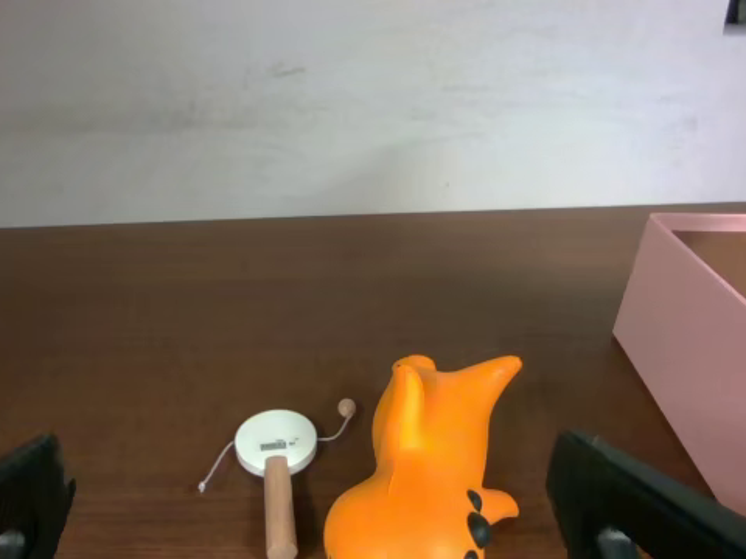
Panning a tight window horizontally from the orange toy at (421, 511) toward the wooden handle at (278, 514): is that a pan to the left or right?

left

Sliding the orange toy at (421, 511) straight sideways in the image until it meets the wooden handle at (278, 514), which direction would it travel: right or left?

left

